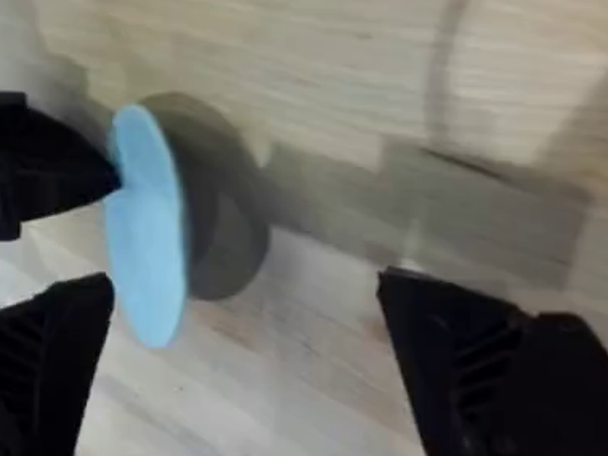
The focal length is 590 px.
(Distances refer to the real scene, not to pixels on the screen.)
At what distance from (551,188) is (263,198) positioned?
0.384ft

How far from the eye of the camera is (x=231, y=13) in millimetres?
239

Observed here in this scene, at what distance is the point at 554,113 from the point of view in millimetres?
194

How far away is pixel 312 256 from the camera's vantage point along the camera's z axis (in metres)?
0.265

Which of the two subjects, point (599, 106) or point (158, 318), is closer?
point (599, 106)

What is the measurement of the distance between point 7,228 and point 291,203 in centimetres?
12.6

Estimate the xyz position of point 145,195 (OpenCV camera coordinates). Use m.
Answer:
(-0.076, -0.016, 0.273)

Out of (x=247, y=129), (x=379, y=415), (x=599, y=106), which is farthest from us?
(x=379, y=415)

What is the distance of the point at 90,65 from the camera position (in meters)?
0.290

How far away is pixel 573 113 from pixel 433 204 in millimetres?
55

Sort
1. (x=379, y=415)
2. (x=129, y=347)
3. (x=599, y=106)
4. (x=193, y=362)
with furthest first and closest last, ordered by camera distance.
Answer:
(x=129, y=347) → (x=193, y=362) → (x=379, y=415) → (x=599, y=106)

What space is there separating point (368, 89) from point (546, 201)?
0.239ft

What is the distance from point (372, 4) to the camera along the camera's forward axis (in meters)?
0.209

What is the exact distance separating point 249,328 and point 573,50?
0.191 metres

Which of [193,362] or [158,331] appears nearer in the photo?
[158,331]

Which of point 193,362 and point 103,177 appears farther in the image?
point 193,362

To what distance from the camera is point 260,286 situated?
28.7 centimetres

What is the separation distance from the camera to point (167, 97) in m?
0.272

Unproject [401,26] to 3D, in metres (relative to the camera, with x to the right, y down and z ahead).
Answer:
(0.033, -0.069, 0.207)

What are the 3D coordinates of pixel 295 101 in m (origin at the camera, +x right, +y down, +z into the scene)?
(-0.004, -0.051, 0.239)

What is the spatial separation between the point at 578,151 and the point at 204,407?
9.88 inches

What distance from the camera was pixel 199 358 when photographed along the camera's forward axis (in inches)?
13.18

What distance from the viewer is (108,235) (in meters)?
0.324
